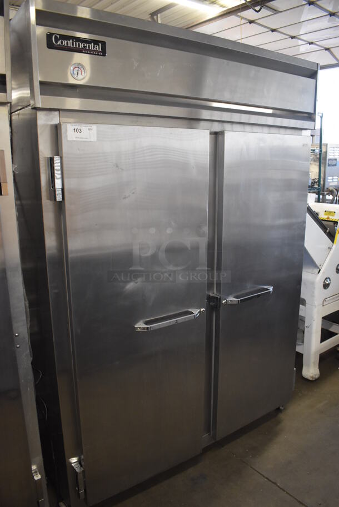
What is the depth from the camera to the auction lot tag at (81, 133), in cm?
128.0
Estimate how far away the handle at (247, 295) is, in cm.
184.7
